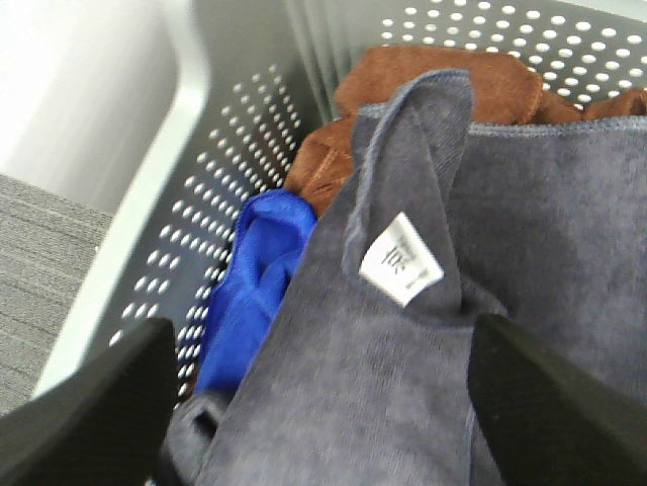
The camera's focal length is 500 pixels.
What left-right and up-down translation of the end effector aligns it with the brown plush cloth at pixel 630,101, leaving depth alone?
To face the brown plush cloth at pixel 630,101 head-on, the hand should translate 14.2 cm right and 4.2 cm up.
From the wrist camera view, is the blue cloth at pixel 275,225 on the gripper's left side? True or false?
true
From the tips of the fingers, how far forward along the approach axis is the blue cloth at pixel 275,225?
In the gripper's forward direction, the gap from the tips to the blue cloth at pixel 275,225 measures 14.2 cm.
